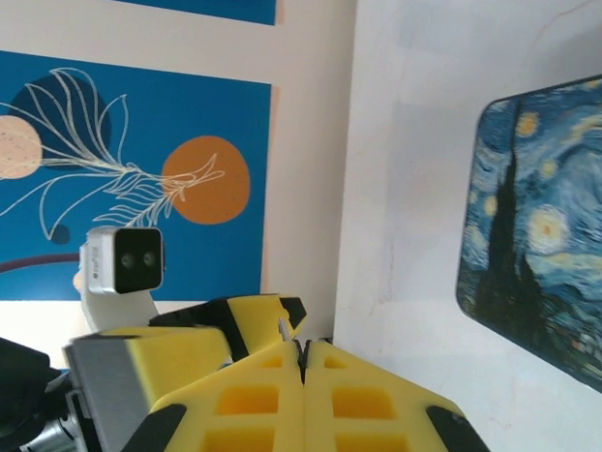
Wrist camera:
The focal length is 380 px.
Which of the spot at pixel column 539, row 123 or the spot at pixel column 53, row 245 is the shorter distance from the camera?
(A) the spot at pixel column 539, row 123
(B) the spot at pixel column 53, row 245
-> (A) the spot at pixel column 539, row 123
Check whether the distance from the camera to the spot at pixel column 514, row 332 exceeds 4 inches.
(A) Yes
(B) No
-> (A) Yes
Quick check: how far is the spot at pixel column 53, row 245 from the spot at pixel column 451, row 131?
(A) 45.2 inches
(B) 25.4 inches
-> (B) 25.4 inches
